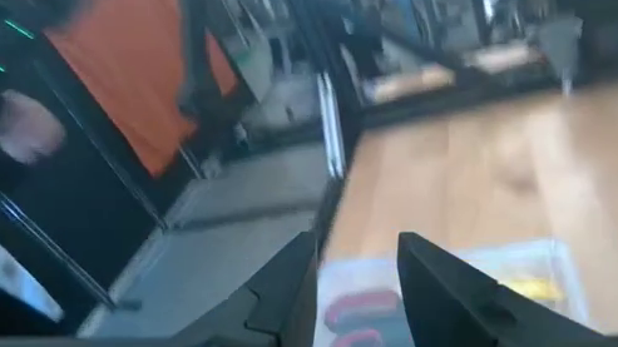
**Question:** which is deeper the spot at pixel (x=336, y=36) or the spot at pixel (x=94, y=109)
**Answer:** The spot at pixel (x=94, y=109)

**Question:** How far off is the spot at pixel (x=287, y=274) from whoever took this picture?
**Answer:** 7.5 centimeters

**Question:** Estimate the distance from the camera to the spot at pixel (x=461, y=312).
**Answer:** 6.5 centimeters

**Question:** what is distance of the spot at pixel (x=572, y=29) to the camera
**Answer:** 51.6 centimeters

**Question:** Does the spot at pixel (x=336, y=55) sit beyond the 80 centimeters mark from the camera?
**Answer:** No

